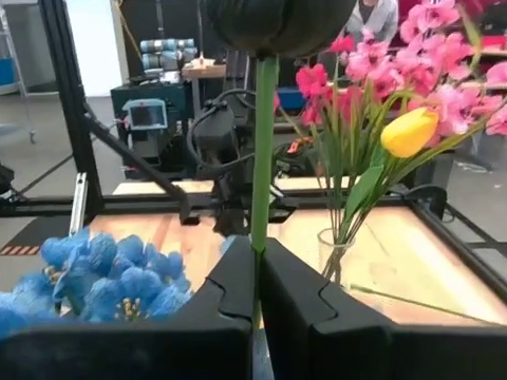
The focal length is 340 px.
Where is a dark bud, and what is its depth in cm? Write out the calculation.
Position in the image: (284, 27)
Opposite edges: (213, 29), (341, 29)
Size in the image = 341 − 213 = 128 px
Actual size ≈ 3.2 cm
Distance from the camera = focal length × actual size / size in the image = 340 × 3.2 / 128 = 8.5 cm
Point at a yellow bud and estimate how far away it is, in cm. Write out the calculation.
Position in the image: (407, 133)
Opposite edges: (397, 117), (425, 145)
Size in the image = √((425 − 397)² + (145 − 117)²) = 40 px
Actual size ≈ 3.3 cm
Distance from the camera = focal length × actual size / size in the image = 340 × 3.3 / 40 = 28.1 cm
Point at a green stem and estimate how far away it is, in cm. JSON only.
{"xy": [268, 63], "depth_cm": 8.7}
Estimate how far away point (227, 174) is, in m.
0.507
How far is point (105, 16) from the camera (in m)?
4.616
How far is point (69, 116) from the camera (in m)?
0.697
